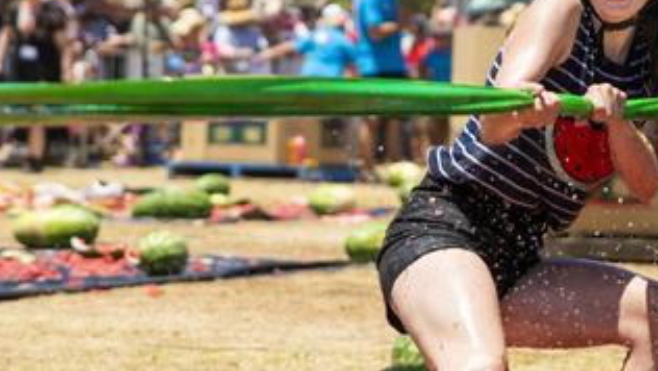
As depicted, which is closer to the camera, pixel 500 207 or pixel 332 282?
pixel 500 207

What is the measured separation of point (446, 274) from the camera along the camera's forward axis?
16.3 ft

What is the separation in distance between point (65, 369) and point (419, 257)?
421cm

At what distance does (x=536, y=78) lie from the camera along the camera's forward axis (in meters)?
5.02

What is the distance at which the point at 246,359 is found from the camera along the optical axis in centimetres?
944

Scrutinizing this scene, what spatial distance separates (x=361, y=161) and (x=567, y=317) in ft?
59.3

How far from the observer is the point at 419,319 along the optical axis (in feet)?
16.2

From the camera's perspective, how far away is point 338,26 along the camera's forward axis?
77.5 feet

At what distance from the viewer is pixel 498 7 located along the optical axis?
25991mm

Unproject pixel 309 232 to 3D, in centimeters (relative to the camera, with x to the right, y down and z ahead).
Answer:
(-16, 38, 1694)

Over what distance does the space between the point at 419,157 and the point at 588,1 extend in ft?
68.0

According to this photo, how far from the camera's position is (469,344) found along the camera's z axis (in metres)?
4.80

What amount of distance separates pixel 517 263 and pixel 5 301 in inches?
271

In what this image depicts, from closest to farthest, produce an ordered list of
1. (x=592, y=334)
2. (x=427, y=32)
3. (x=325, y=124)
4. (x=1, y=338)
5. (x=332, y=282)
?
(x=592, y=334) → (x=1, y=338) → (x=332, y=282) → (x=325, y=124) → (x=427, y=32)

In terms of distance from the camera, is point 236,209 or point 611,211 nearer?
point 611,211

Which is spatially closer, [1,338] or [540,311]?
[540,311]

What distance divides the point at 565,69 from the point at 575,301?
0.59 meters

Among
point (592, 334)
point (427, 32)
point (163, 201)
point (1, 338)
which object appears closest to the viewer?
point (592, 334)

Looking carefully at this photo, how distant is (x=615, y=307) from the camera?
5.03 meters

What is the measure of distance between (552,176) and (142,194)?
1434cm

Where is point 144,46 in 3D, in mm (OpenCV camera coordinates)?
(-2361, -1775, 26496)

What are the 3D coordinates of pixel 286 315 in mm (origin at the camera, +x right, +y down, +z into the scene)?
(-233, 710, 11256)

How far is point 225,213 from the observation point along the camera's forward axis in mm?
18039
